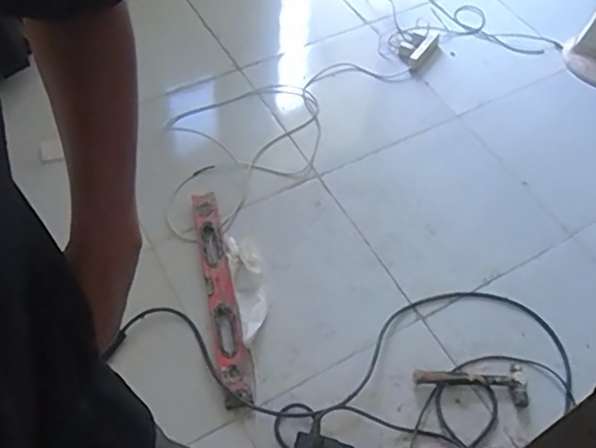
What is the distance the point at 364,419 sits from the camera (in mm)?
1348

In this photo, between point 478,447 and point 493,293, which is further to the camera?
point 493,293

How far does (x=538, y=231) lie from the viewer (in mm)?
1686

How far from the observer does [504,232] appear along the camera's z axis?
1700 millimetres

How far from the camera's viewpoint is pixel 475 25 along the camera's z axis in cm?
220.0

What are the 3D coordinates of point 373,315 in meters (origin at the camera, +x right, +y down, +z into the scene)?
(0.185, 0.222, 1.496)

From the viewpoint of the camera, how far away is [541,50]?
6.951 ft

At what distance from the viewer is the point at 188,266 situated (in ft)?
5.07

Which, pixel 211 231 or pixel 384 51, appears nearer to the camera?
pixel 211 231

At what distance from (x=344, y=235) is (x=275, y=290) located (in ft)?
0.84

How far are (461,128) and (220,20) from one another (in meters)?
0.92

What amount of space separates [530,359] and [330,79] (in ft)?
4.04

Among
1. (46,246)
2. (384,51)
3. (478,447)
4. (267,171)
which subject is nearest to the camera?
(46,246)

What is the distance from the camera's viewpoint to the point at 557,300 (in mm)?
1557

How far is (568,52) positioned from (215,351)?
1.58 metres

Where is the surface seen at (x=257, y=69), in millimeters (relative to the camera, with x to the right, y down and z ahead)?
(-135, -514, 2047)

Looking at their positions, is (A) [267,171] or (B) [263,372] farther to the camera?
(A) [267,171]

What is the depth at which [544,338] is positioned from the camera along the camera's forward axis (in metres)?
1.49

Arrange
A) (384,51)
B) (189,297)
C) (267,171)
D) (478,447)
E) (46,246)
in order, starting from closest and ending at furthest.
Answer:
(46,246) → (478,447) → (189,297) → (267,171) → (384,51)

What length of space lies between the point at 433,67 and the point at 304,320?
1.02 meters

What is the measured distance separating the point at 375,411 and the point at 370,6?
4.834ft

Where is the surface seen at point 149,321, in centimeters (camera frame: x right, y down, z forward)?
(-35.6, 23.4, 147.2)

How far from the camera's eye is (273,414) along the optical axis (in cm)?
133.2
